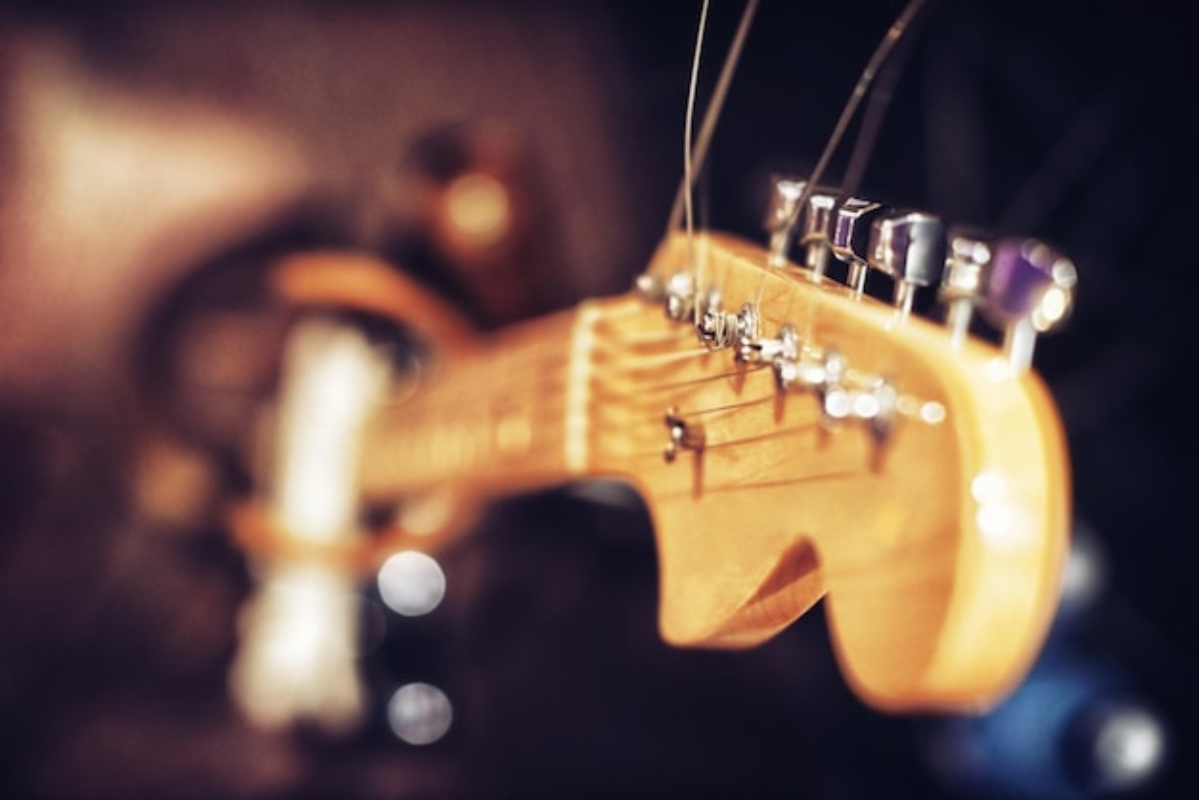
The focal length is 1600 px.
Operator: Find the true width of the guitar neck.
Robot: about 2 inches
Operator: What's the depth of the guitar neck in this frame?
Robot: about 19 inches
